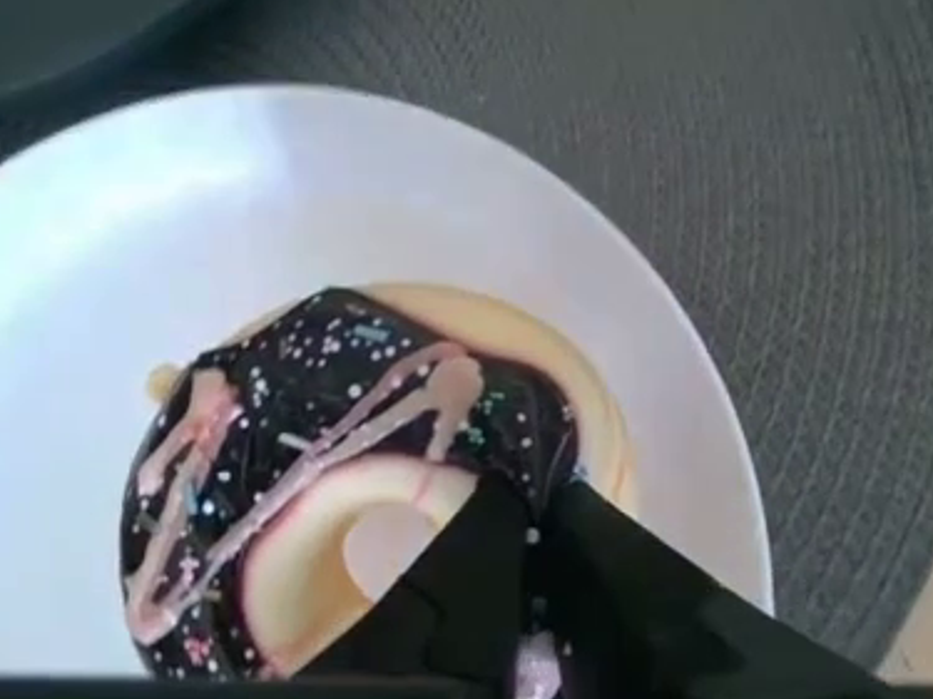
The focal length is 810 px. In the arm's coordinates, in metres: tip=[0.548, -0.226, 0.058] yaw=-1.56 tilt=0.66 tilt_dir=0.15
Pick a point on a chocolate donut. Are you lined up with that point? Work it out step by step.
Chocolate donut: pixel (324, 493)
Spot straight below the gripper: (537, 575)
Offset right in the image ≈ -0.028 m
Offset up in the image ≈ 0.006 m
Image right, in the arm's axes = (cos(yaw), sin(yaw)) = (cos(-1.56), sin(-1.56)) = (0.011, -1.000)
Image up, in the arm's axes = (-sin(yaw), cos(yaw)) = (1.000, 0.011)
Move = offset right × image right + offset up × image up = -0.028 × (0.011, -1.000) + 0.006 × (1.000, 0.011) = (0.006, 0.028) m
Goal = tip + move = (0.548, -0.226) + (0.006, 0.028) = (0.554, -0.198) m
Length of the move = √(0.006² + 0.028²) = 0.029 m
Lined up (within 0.02 m)? 0.029 ≥ 0.02, so no
